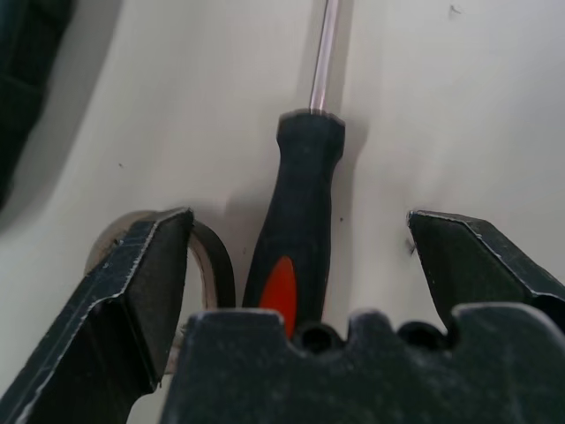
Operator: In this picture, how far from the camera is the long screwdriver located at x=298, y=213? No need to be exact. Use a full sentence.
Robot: The distance between the lens and the long screwdriver located at x=298, y=213 is 11 centimeters.
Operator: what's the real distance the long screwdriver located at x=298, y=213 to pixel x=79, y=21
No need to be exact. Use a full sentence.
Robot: Going straight from the long screwdriver located at x=298, y=213 to pixel x=79, y=21 covers 13 centimeters.
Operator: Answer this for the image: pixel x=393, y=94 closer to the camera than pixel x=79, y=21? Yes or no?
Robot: yes
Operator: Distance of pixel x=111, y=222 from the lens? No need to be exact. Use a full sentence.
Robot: In this image, the depth of pixel x=111, y=222 is roughly 13 centimeters.
